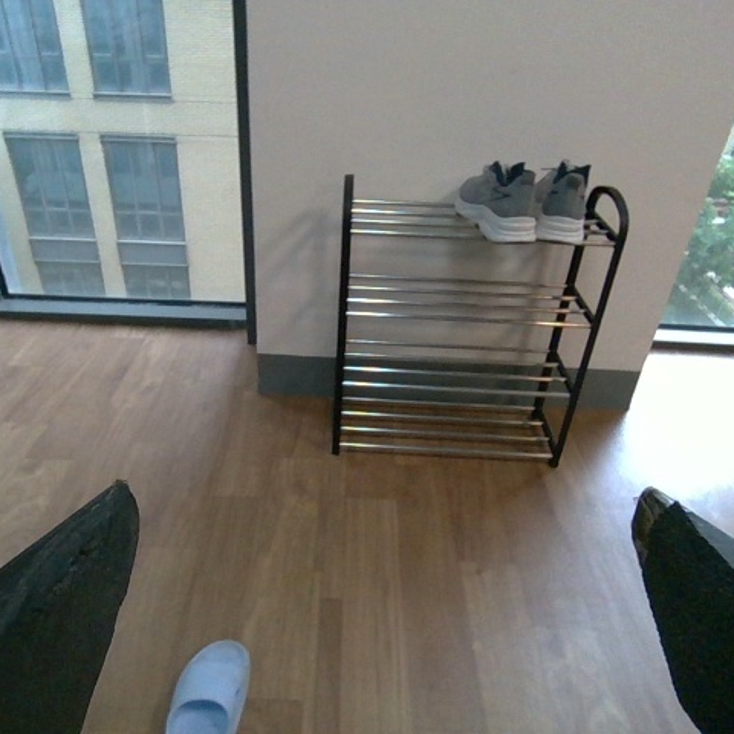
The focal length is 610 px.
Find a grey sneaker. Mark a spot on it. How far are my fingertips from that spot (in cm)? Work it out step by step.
Where the fingertips would meet: pixel (378, 503), depth ≈ 10.2 cm
Grey sneaker: pixel (494, 199), depth ≈ 101.1 cm
Forward = object depth - fingertip depth = 101.1 - 10.2 = 90.9 cm
Right of the fingertips ≈ 27.3 cm
Down from the fingertips ≈ -31.3 cm
Straight-line distance = √(forward² + right² + down²) = √(90.9² + 27.3² + (-31.3)²) = 99.9 cm
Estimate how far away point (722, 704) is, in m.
0.078
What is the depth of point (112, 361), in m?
1.477
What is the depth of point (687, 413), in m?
1.319
